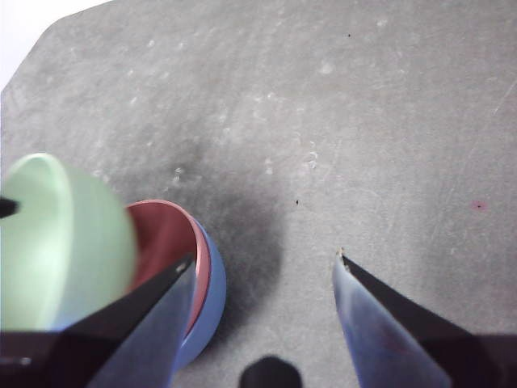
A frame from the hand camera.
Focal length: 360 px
<question>Looking from the green bowl at (x=69, y=246) in the image, is the blue bowl at (x=196, y=339) up or down?</question>
<answer>down</answer>
<question>Against the red bowl at (x=170, y=234), is the green bowl at (x=69, y=246) positioned right or left in this shot?</question>
<answer>left</answer>
<question>Would carrying the red bowl at (x=170, y=234) to the green bowl at (x=69, y=246) move it farther from the camera or closer to the camera?</question>
<answer>closer</answer>
